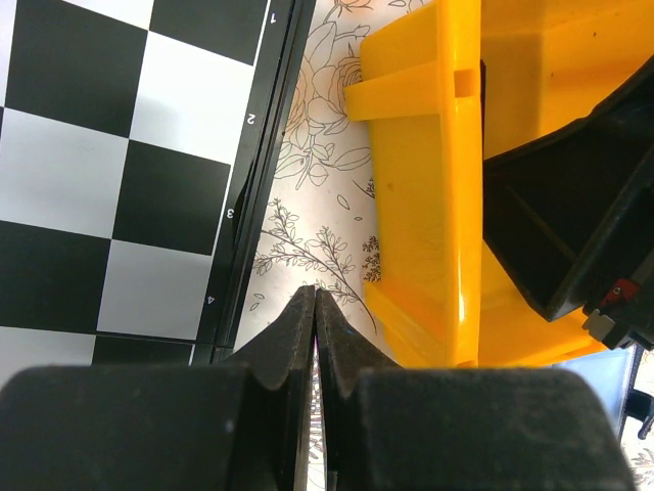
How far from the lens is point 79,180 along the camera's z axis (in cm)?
13.3

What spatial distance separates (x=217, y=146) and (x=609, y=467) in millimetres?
139

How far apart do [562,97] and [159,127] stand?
190 millimetres

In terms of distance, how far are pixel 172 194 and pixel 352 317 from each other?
10.6 cm

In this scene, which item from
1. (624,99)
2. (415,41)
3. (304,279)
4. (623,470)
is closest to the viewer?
(623,470)

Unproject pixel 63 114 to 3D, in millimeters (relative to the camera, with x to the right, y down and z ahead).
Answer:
(-82, -43, 127)

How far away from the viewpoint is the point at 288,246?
184mm

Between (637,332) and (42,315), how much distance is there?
18.8cm

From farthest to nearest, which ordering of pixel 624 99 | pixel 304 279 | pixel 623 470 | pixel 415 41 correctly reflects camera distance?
1. pixel 304 279
2. pixel 415 41
3. pixel 624 99
4. pixel 623 470

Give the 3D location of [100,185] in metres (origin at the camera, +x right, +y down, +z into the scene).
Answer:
(-0.075, -0.022, 0.135)

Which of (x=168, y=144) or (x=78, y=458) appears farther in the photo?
(x=168, y=144)

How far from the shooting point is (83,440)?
0.030 metres

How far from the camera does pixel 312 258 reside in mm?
188

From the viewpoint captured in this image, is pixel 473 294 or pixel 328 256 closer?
pixel 473 294

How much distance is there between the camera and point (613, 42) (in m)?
0.177

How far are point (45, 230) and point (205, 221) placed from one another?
53 mm

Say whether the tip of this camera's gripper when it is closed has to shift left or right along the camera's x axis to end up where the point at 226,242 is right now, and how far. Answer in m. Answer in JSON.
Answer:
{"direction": "left", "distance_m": 0.034}

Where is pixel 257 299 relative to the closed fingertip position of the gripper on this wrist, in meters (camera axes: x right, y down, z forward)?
(-0.027, 0.005, 0.036)

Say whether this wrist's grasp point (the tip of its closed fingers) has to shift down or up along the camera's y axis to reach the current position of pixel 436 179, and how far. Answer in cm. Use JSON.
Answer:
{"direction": "up", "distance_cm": 4.0}

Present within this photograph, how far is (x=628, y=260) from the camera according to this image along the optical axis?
4.55 inches

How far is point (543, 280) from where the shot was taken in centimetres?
14.1

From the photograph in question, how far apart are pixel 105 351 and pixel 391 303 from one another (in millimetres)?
115

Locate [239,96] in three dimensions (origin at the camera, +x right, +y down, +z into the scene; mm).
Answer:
(-29, -54, 142)

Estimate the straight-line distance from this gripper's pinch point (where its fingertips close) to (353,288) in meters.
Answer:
0.053

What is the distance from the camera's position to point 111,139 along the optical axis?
0.436ft

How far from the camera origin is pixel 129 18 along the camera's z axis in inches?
4.98

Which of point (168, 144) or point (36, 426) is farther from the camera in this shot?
point (168, 144)
